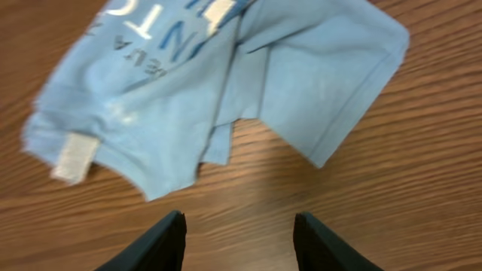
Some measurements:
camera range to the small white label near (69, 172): 24.8 cm
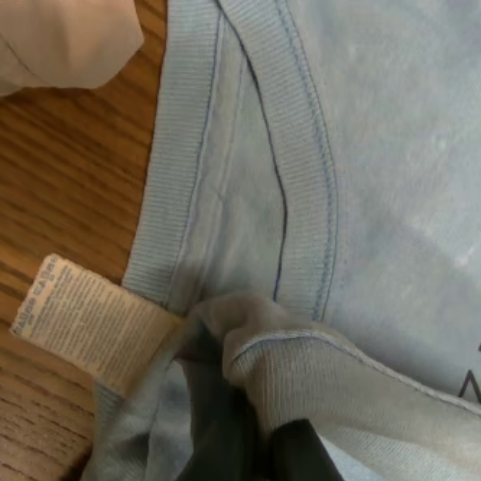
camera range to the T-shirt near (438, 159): 15.8 cm
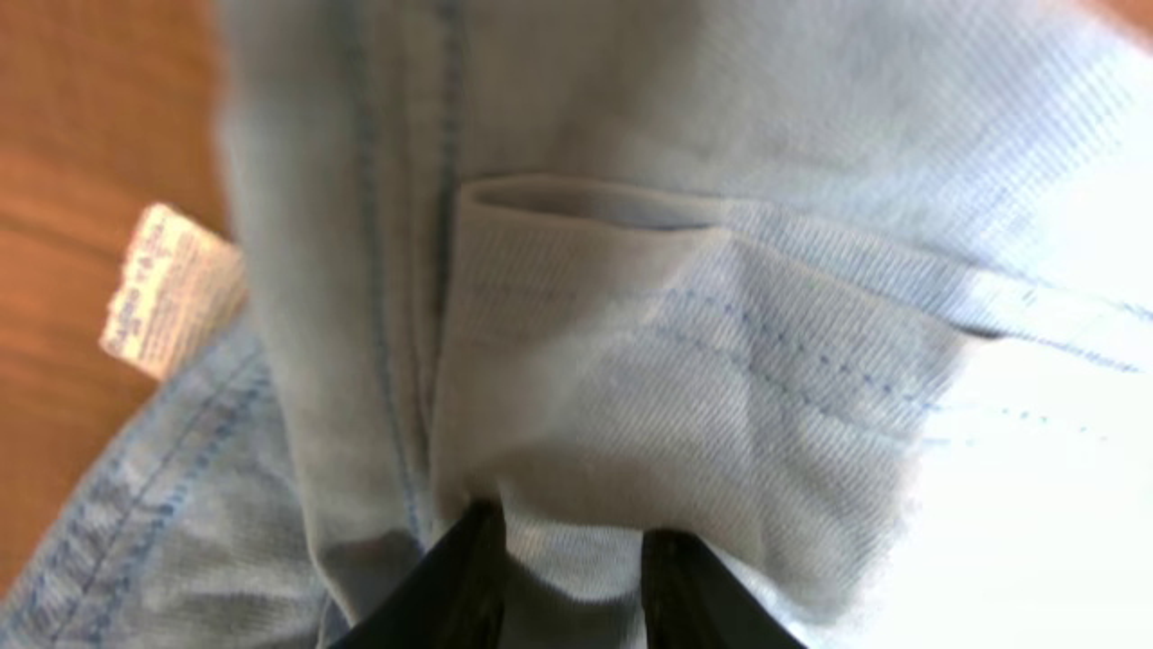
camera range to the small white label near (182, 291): 8.7 cm
